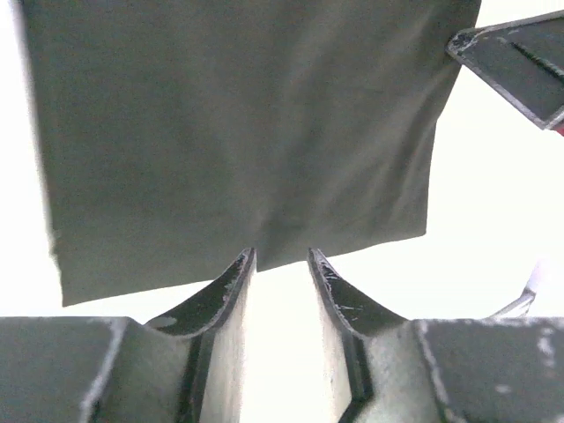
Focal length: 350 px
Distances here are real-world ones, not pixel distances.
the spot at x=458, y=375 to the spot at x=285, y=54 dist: 18 centimeters
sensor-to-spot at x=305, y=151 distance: 22 centimeters
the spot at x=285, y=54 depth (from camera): 18 centimeters
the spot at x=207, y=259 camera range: 21 centimeters
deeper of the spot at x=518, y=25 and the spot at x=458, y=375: the spot at x=518, y=25
